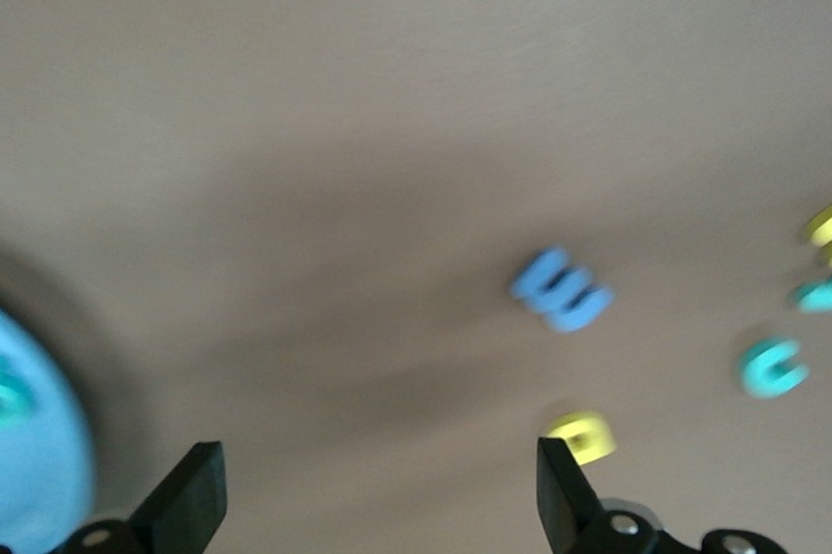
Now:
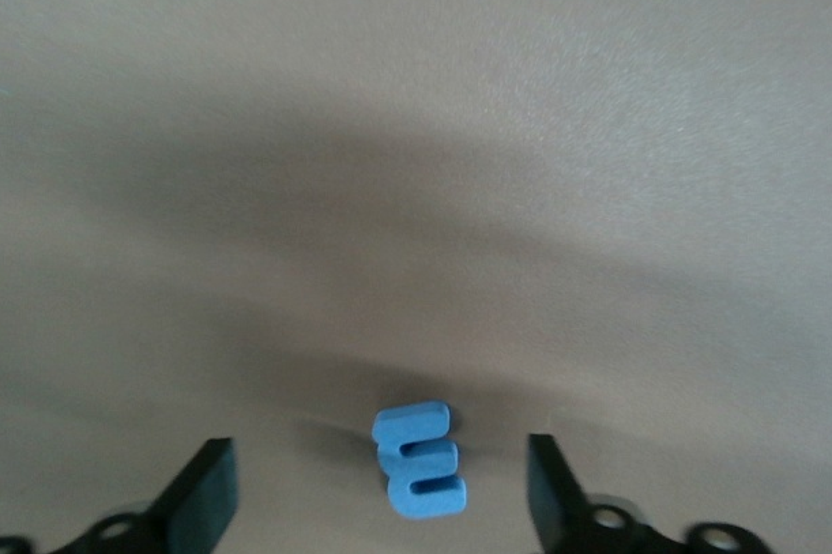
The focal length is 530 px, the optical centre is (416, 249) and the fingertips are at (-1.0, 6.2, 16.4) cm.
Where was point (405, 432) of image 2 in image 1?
[539, 278]
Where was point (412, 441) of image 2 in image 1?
[546, 280]
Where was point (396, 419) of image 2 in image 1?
[530, 275]
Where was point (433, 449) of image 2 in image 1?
[566, 276]
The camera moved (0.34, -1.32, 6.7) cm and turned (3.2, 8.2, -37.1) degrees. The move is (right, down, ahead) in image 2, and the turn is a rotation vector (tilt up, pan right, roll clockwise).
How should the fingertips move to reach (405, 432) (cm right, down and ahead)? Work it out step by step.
In image 1: (539, 278)
Lens distortion: small
Corrected for the turn = (539, 278) rotated by (-3.2, -8.2, 37.1) degrees = (416, 349)
Shift in y = 349 - 432 = -83 px
Pixels from centre = 349 - 249 = 100 px
Depth = (focal length * move down - pixels from centre * move ahead) / shift = (530 * (-1.32) - 100 * 6.7) / (-83) = (-699.6 - 670) / (-83) = -1369.6 / (-83) = 16.5 cm
Right of the camera = (x - centre x) * depth / focal length = (405 - 416) * 16.5 / 530 = -0.3 cm
Down from the camera = (y - centre y) * depth / focal length = (432 - 249) * 16.5 / 530 = 5.7 cm
Offset = (right, down, depth) - fingertips = (-0.3, 5.7, 16.5) - (-1.0, 6.2, 16.4) = (0.7, -0.5, 0.1) cm
Between the fingers? yes
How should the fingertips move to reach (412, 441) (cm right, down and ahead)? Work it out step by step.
In image 1: (546, 280)
Lens distortion: small
Corrected for the turn = (546, 280) rotated by (-3.2, -8.2, 37.1) degrees = (420, 355)
Shift in y = 355 - 441 = -86 px
Pixels from centre = 355 - 249 = 106 px
Depth = (focal length * move down - pixels from centre * move ahead) / shift = (530 * (-1.32) - 106 * 6.7) / (-86) = (-699.6 - 710.2) / (-86) = -1409.8 / (-86) = 16.4 cm
Right of the camera = (x - centre x) * depth / focal length = (412 - 416) * 16.4 / 530 = -0.1 cm
Down from the camera = (y - centre y) * depth / focal length = (441 - 249) * 16.4 / 530 = 5.9 cm
Offset = (right, down, depth) - fingertips = (-0.1, 5.9, 16.4) - (-1.0, 6.2, 16.4) = (0.9, -0.3, 0.0) cm
Between the fingers? yes
